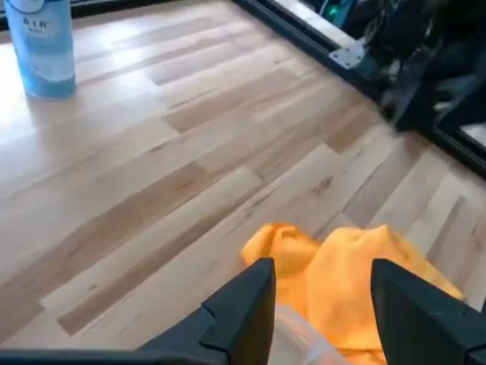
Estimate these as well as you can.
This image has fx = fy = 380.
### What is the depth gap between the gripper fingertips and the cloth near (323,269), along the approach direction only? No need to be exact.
0.27 m

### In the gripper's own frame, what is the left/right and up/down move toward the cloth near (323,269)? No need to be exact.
right by 0.02 m and down by 0.14 m

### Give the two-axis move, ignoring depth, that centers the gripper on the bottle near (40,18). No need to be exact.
left by 0.27 m and up by 0.11 m

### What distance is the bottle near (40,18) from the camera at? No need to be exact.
0.38 m

